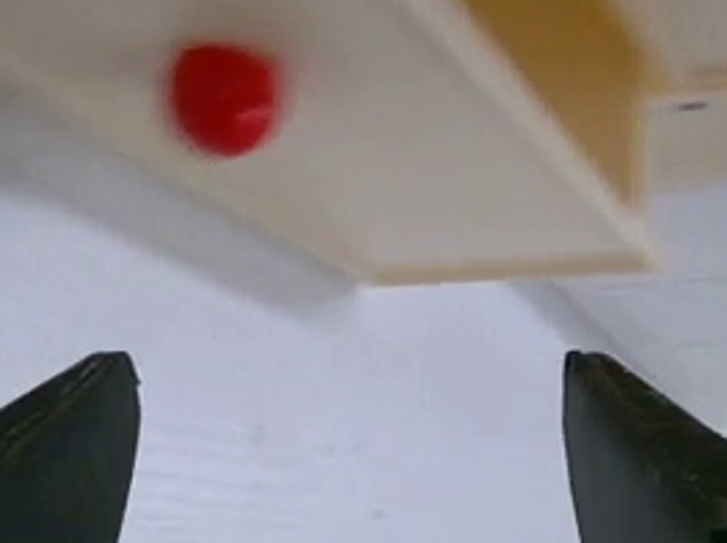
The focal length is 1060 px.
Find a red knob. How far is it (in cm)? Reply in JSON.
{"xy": [228, 87], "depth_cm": 16.3}
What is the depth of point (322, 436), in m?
0.255
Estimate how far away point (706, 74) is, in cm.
24.8
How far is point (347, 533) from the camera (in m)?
0.262
